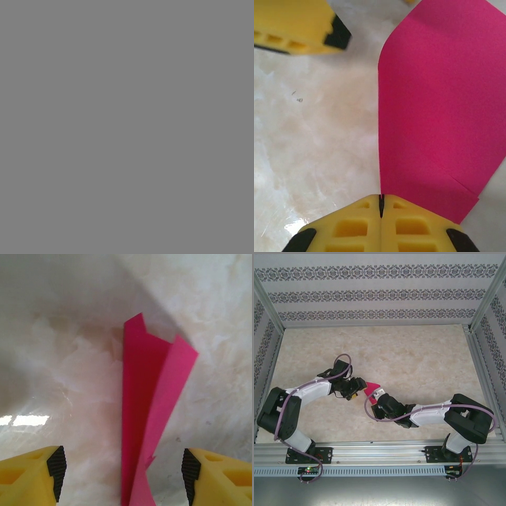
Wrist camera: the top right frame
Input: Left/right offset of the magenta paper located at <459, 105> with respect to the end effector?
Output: Right 0.050 meters.
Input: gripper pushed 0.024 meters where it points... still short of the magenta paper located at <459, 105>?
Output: Yes.
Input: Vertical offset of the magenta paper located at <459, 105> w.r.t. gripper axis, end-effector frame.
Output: Up 0.028 meters.
